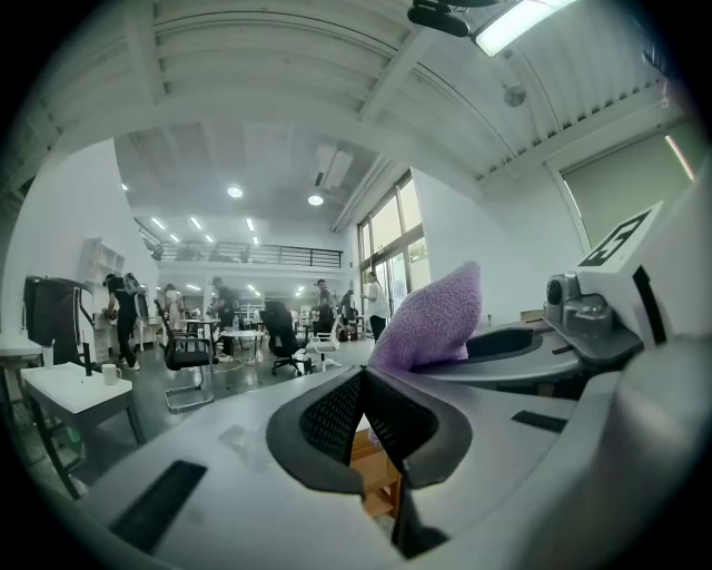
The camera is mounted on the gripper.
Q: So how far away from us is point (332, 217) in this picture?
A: The photo places point (332, 217) at a depth of 6.28 metres.
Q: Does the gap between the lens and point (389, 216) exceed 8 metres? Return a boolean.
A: false
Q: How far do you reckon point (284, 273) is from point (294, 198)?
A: Point (284, 273) and point (294, 198) sit about 2.57 metres from each other.
